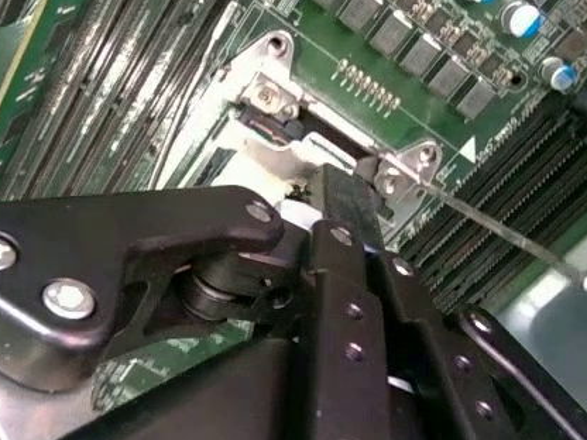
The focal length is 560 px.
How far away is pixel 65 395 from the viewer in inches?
2.72

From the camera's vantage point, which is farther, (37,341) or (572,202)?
(572,202)

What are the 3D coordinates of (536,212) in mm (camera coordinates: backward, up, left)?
(-179, 2, -78)

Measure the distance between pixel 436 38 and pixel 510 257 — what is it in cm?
7.8

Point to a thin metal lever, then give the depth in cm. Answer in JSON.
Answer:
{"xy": [508, 234], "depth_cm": 18.2}

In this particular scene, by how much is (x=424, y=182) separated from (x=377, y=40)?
0.046 m

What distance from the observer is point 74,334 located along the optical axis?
0.212 feet

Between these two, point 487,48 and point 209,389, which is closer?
point 209,389

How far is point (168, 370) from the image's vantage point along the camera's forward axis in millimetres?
221

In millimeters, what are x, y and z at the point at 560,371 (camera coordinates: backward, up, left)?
(-172, -47, -83)

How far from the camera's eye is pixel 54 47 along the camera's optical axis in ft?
0.480

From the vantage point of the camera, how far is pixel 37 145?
0.170m

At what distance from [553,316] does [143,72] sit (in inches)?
6.00

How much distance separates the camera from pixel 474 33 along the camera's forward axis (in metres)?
0.155

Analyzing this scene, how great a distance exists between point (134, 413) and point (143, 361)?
0.164 metres

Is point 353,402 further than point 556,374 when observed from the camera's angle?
No

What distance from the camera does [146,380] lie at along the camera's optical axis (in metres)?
0.224

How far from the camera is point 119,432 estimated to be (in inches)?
2.35
